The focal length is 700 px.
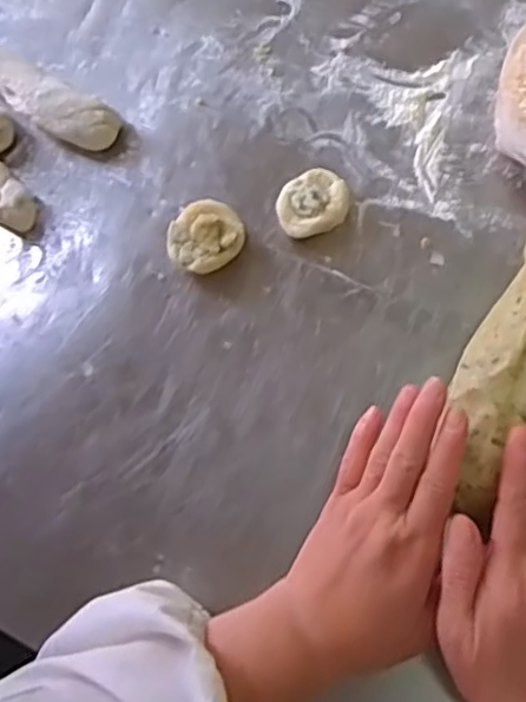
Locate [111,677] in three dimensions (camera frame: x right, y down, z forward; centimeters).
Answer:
(-7.2, 15.7, 40.2)

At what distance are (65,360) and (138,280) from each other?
74 mm

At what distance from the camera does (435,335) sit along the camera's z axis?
19.24 inches

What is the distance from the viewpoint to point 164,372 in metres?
0.516

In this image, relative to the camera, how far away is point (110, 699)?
0.396 metres

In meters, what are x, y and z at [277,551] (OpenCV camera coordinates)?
(0.012, 0.120, 0.470)

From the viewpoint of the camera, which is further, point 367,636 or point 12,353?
point 12,353

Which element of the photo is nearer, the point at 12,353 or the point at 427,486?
the point at 427,486

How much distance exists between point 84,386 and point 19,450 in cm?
5.6

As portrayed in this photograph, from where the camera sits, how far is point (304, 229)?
0.509 m

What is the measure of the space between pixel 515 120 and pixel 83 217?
0.336 metres

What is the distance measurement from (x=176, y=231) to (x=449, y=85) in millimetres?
251

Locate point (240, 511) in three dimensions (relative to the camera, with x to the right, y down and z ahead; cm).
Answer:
(-1.2, 9.9, 48.5)

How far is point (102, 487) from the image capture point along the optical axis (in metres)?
0.503

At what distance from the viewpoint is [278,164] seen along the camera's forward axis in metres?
0.538

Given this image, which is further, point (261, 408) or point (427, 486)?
point (261, 408)

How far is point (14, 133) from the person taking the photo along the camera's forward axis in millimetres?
579

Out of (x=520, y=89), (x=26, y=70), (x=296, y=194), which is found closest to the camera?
(x=520, y=89)

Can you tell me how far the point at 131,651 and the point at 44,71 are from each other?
0.435 m

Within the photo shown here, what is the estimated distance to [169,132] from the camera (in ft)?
1.838

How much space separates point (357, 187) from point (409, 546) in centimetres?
26.1

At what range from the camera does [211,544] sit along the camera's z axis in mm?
482

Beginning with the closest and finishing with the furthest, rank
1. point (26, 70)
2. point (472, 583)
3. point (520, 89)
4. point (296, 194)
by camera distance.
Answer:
point (472, 583) < point (520, 89) < point (296, 194) < point (26, 70)
